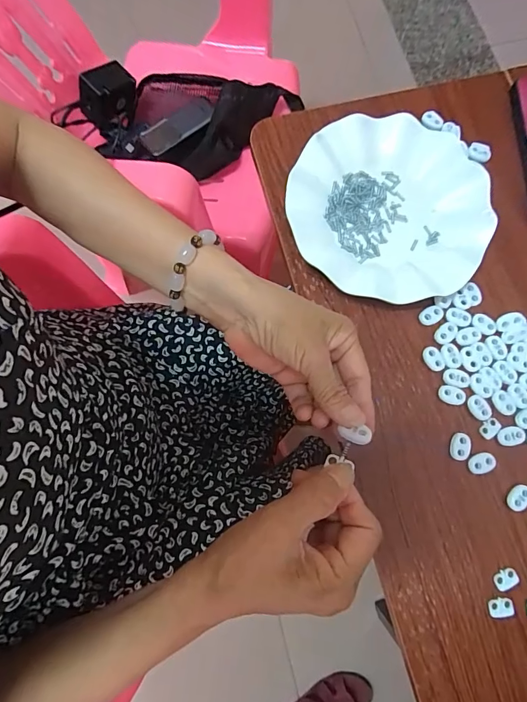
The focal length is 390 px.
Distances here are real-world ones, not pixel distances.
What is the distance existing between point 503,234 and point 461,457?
0.720 feet

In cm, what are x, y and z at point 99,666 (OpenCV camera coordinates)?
(-10.1, 19.4, 23.7)

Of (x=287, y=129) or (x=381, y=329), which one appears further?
(x=287, y=129)

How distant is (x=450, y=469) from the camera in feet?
1.07

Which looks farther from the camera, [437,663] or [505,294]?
[505,294]

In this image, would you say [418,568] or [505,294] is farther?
[505,294]

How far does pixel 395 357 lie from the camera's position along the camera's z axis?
351 mm

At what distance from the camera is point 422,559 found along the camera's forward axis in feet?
1.02

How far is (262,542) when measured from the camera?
217 millimetres

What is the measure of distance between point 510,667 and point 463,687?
38mm

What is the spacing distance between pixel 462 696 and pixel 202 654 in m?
0.74

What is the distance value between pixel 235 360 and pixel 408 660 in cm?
32.9

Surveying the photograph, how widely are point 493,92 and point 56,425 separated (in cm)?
53.2

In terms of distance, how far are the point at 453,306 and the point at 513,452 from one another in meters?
0.14

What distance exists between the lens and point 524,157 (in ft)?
1.32

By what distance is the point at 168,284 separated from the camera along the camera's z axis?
0.28 meters

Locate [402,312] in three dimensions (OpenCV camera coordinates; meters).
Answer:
(0.129, -0.035, 0.360)

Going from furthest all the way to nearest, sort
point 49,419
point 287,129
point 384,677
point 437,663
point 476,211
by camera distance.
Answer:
point 384,677, point 287,129, point 476,211, point 437,663, point 49,419

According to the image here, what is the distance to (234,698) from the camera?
0.76 m

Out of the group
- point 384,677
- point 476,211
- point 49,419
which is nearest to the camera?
point 49,419

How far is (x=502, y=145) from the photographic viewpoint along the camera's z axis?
1.358 feet

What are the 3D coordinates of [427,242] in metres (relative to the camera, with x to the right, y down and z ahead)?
(0.156, -0.102, 0.371)

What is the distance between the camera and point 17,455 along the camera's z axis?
0.21 metres
